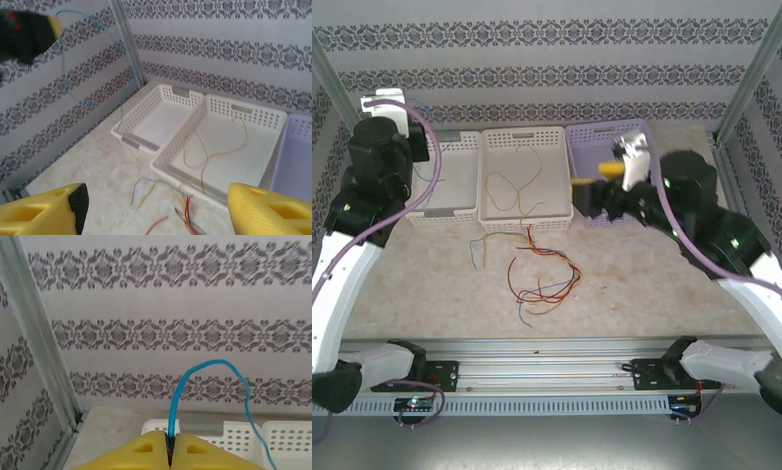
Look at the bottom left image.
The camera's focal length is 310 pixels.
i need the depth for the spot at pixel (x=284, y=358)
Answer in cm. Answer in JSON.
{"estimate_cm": 56.4}
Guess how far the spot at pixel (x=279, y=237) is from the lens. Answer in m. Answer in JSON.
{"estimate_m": 0.439}
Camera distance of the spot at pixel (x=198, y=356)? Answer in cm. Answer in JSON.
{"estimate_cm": 60.0}
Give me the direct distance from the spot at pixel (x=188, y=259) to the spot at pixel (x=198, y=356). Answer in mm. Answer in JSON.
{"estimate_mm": 196}
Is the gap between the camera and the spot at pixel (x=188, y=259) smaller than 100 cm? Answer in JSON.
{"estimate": true}
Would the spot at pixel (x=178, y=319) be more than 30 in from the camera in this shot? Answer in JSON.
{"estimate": false}
